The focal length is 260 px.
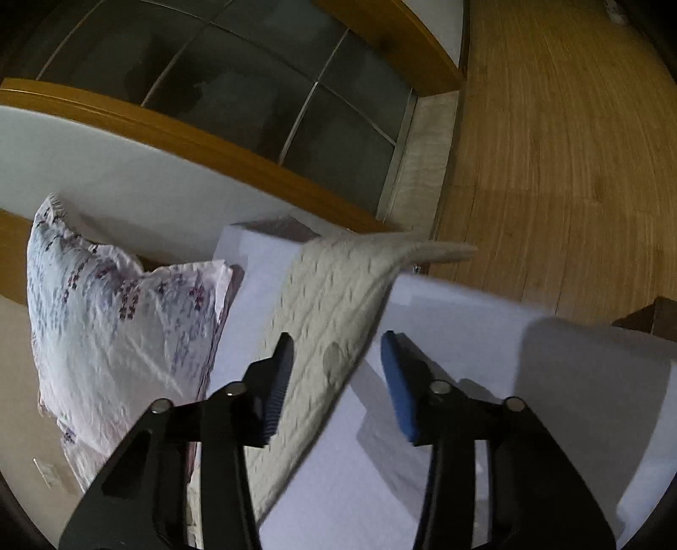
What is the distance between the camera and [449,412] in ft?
0.207

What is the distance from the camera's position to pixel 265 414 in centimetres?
7.2

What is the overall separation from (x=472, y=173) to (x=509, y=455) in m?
1.027

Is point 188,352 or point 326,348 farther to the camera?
point 188,352

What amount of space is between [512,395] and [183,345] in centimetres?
33.1

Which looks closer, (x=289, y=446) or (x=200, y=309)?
(x=289, y=446)

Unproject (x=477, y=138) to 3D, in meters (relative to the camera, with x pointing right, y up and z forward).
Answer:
(0.576, 0.572, 0.840)

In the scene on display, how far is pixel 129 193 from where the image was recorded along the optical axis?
32.3 centimetres

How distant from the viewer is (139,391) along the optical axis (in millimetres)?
246

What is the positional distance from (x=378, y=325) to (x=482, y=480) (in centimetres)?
9.3

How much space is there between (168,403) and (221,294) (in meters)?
0.246

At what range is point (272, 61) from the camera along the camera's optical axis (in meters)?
0.572

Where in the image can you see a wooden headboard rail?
(190,144)

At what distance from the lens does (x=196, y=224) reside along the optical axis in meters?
0.421

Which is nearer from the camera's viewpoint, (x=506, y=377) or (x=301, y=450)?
(x=506, y=377)

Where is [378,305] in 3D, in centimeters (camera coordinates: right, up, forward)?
(2.1, -1.4, 13.3)

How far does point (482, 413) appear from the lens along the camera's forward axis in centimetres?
6.5

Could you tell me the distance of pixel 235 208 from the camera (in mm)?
440
